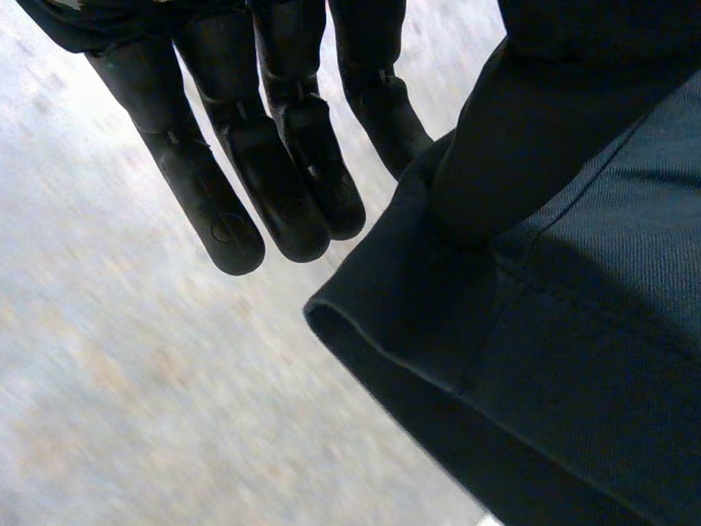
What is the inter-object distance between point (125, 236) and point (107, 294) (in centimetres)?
7.4

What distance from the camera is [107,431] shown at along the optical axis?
18.73 inches

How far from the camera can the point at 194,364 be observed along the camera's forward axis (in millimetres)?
512

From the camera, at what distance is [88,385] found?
483 millimetres

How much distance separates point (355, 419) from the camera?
537 mm

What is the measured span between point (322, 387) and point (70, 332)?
301mm

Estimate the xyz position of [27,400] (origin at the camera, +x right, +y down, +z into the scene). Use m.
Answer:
(-0.355, 0.147, 0.467)

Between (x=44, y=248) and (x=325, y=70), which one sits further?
(x=325, y=70)

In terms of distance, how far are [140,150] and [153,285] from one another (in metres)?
0.18

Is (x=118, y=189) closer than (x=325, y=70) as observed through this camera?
Yes

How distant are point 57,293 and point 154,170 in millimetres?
189

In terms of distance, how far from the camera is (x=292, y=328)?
548 millimetres

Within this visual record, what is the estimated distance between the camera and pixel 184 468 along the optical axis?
1.585ft

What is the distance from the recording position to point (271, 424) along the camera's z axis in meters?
0.51

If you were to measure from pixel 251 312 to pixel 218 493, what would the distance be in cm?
20.9

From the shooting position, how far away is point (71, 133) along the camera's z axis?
1.795 feet

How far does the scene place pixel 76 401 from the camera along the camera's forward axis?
1.563ft

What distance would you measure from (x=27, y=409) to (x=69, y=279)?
0.482 feet

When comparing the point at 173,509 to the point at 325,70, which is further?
the point at 325,70

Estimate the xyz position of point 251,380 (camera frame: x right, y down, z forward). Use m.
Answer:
(-0.122, 0.139, 0.521)

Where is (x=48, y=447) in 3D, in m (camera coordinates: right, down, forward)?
(-0.327, 0.196, 0.460)
